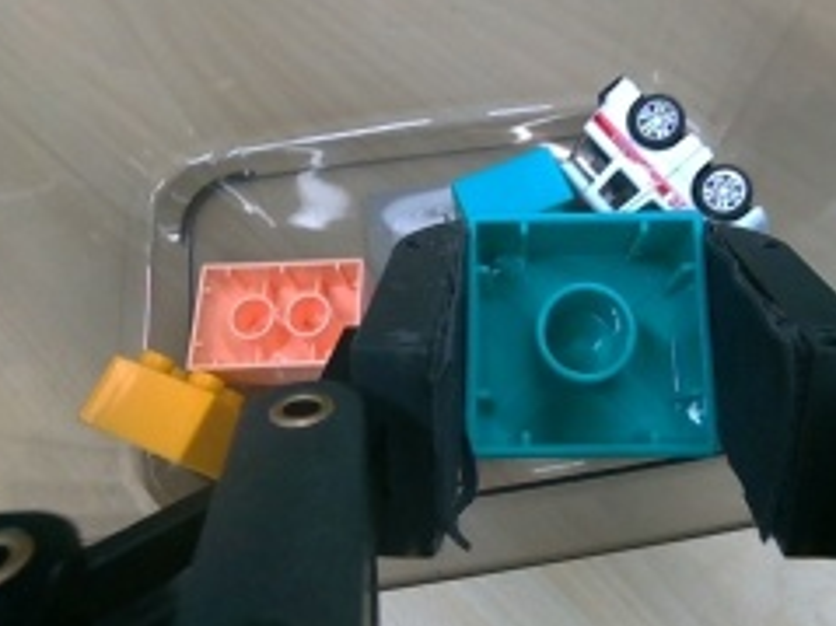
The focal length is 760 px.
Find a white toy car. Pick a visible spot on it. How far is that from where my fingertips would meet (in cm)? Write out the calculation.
Where the fingertips would meet: pixel (580, 278), depth ≈ 11.2 cm
White toy car: pixel (638, 166), depth ≈ 22.0 cm
Forward = object depth - fingertip depth = 22.0 - 11.2 = 10.8 cm
Right of the fingertips ≈ 2.5 cm
Down from the fingertips ≈ -2.6 cm
Distance = sqrt(forward^2 + right^2 + down^2) = sqrt(10.8^2 + 2.5^2 + (-2.6)^2) = 11.4 cm
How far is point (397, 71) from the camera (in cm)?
28.3
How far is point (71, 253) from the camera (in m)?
0.254
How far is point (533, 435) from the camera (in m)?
0.091
